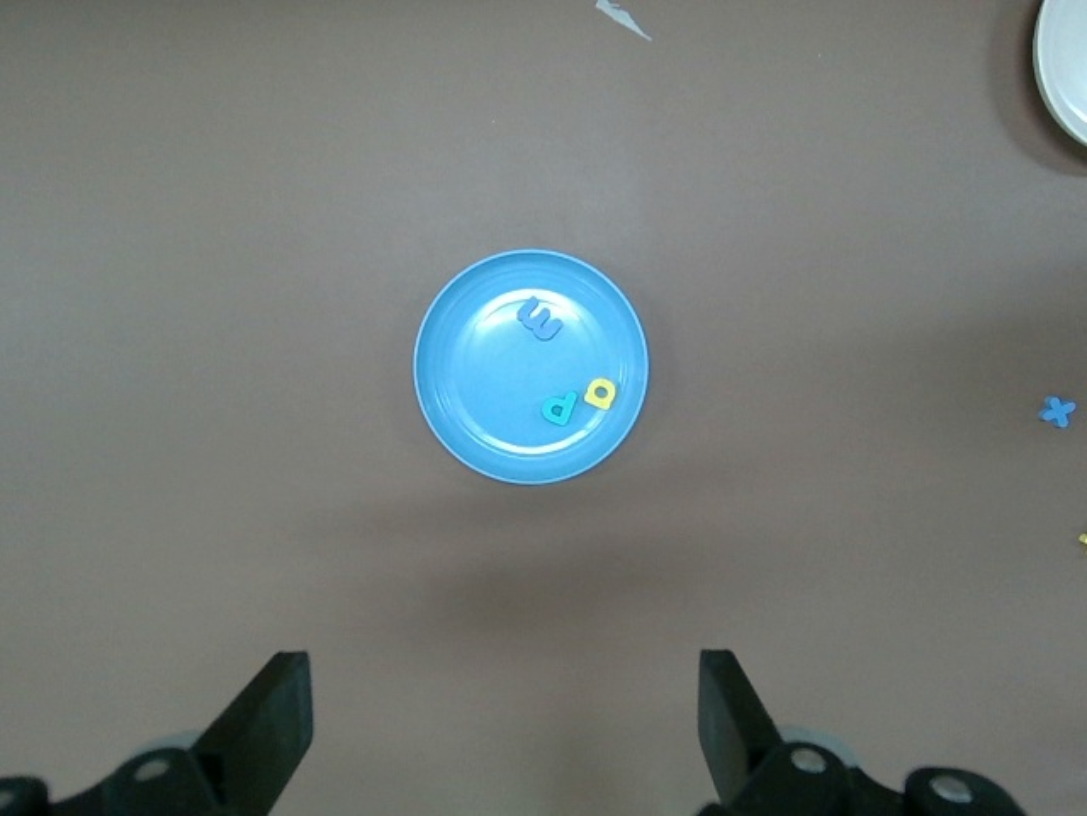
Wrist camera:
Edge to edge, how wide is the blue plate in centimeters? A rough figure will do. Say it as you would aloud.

Twenty centimetres

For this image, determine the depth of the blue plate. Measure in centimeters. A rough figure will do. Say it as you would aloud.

Fifty-seven centimetres

